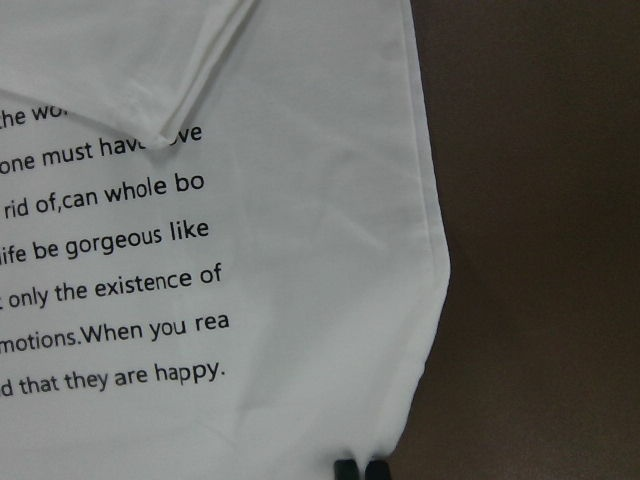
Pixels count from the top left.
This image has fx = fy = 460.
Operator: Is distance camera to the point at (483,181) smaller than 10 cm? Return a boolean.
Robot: false
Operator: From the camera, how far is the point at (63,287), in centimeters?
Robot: Estimated at 23.4 cm.
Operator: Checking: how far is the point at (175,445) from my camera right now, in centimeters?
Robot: Somewhere near 23.1 cm.
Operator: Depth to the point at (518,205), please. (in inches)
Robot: It's about 8.1 in away.
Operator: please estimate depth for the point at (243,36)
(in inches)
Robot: The depth is 8.4 in.
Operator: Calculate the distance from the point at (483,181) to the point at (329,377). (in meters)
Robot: About 0.115 m.
